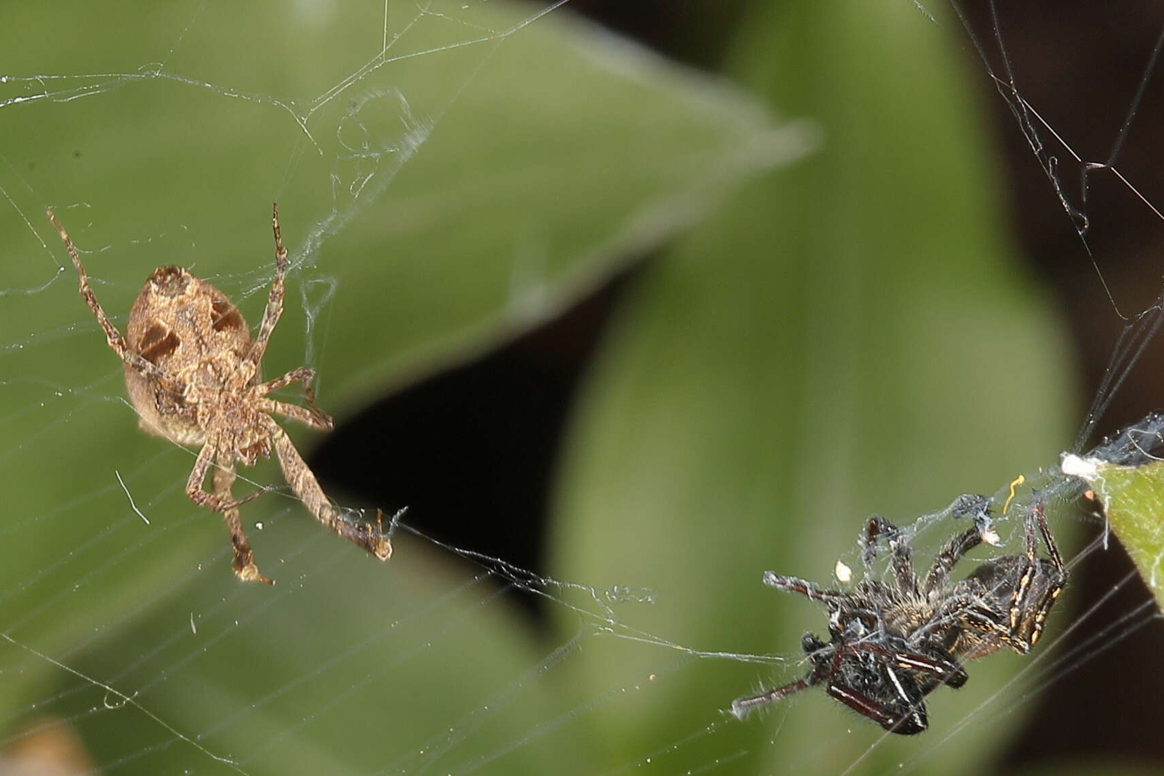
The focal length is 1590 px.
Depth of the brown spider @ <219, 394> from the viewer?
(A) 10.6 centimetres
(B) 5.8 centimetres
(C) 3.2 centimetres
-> (B)
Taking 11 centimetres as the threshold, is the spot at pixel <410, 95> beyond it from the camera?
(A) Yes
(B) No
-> (B)
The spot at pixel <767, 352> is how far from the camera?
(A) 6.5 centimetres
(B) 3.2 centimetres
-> (A)
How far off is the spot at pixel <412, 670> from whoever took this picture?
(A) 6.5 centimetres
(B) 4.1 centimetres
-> (A)
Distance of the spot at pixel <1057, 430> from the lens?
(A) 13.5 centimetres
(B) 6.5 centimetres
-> (B)
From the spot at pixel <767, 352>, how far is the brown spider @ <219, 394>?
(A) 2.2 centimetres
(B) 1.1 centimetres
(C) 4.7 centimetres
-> (A)
